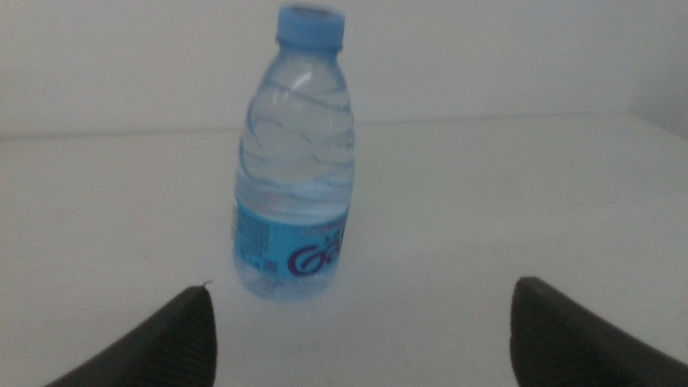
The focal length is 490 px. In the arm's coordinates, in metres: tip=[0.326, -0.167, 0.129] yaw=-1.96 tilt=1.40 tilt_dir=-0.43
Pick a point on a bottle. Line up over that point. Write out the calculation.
Bottle: pixel (294, 161)
Going straight down, the gripper lands: below the image
Gap right in the image ≈ -0.023 m
Gap up in the image ≈ 0.124 m
Image right, in the arm's axes = (cos(yaw), sin(yaw)) = (cos(-1.96), sin(-1.96)) = (-0.379, -0.925)
Image up, in the arm's axes = (-sin(yaw), cos(yaw)) = (0.925, -0.379)
Move = gap right × image right + gap up × image up = -0.023 × (-0.379, -0.925) + 0.124 × (0.925, -0.379) = (0.123, -0.026) m
New position = tip + move = (0.326, -0.167) + (0.123, -0.026) = (0.449, -0.193) m
Length of the move = √(0.123² + (-0.026)²) = 0.126 m
Lined up already (within 0.02 m)? 0.126 ≥ 0.02, so no
